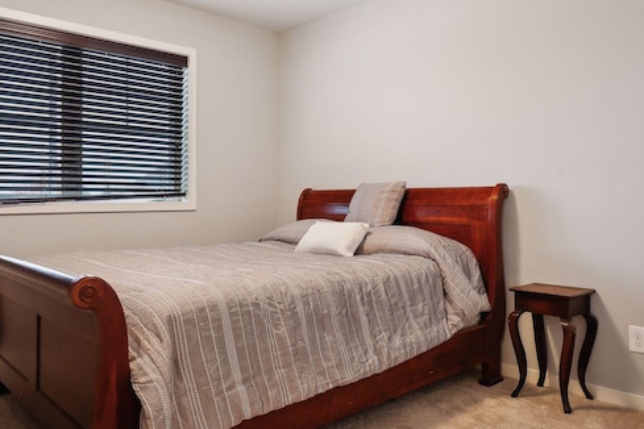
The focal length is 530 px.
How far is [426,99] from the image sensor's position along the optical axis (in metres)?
3.43

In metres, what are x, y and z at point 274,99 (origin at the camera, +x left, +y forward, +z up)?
(0.41, 4.47, 0.99)

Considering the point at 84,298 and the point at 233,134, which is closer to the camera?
the point at 84,298

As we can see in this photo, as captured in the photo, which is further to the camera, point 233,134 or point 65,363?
point 233,134

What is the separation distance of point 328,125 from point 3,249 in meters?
2.38

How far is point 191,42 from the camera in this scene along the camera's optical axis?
12.7ft

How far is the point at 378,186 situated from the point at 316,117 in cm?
102

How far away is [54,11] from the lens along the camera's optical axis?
10.4 ft

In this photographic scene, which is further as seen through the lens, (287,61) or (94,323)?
(287,61)

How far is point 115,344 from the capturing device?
1454mm

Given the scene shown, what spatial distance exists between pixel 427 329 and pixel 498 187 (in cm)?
94

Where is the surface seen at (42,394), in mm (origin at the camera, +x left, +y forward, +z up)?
(1057, 1947, -680)

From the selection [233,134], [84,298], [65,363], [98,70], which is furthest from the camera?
[233,134]

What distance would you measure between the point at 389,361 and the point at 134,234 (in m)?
2.10

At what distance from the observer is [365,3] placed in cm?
378

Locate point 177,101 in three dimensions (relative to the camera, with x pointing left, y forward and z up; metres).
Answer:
(1.09, 3.88, 0.85)

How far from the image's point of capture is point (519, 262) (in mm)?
3029

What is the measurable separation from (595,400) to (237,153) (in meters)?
2.88

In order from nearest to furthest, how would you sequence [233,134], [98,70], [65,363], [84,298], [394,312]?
[84,298], [65,363], [394,312], [98,70], [233,134]

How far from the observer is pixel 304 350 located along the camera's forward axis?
1992 mm

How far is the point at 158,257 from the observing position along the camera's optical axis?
8.88 ft

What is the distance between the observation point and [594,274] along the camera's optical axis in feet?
9.05

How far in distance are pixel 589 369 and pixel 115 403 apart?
2.35m
